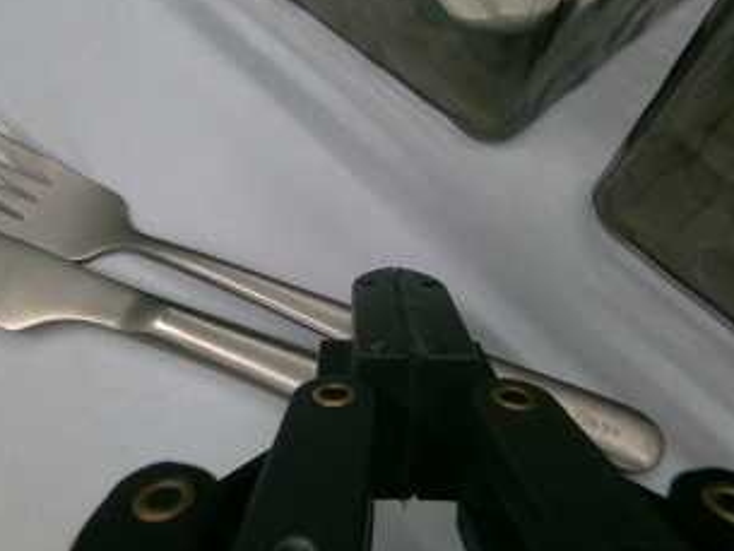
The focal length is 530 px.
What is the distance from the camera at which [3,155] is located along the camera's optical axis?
14.1 centimetres

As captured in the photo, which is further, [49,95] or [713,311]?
[49,95]

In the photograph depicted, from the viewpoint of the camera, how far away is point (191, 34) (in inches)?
6.28

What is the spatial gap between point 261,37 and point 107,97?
1.95 inches

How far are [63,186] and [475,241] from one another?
0.353 feet

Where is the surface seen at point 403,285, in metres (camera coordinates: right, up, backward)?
(0.006, -0.002, -0.093)

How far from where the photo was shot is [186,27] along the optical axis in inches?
6.33

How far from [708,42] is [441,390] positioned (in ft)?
0.228

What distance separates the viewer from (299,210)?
5.18 inches

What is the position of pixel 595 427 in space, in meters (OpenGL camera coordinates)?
(0.045, -0.030, -0.107)

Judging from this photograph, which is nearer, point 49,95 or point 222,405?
point 222,405

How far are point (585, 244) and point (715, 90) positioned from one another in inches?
1.76

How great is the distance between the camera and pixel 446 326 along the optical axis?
8.1 centimetres

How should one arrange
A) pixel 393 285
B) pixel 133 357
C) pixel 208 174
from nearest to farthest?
pixel 393 285, pixel 133 357, pixel 208 174

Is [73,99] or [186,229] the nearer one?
[186,229]

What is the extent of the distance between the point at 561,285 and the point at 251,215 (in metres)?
0.076

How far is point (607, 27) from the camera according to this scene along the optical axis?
0.432 feet

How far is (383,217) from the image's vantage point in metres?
0.130

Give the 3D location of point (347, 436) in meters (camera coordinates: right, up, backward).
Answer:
(-0.002, -0.019, -0.060)

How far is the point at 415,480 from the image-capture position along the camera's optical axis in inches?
2.99

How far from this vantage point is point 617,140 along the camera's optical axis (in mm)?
138

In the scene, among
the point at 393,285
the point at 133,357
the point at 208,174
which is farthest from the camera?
the point at 208,174

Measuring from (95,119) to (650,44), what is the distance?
0.527ft
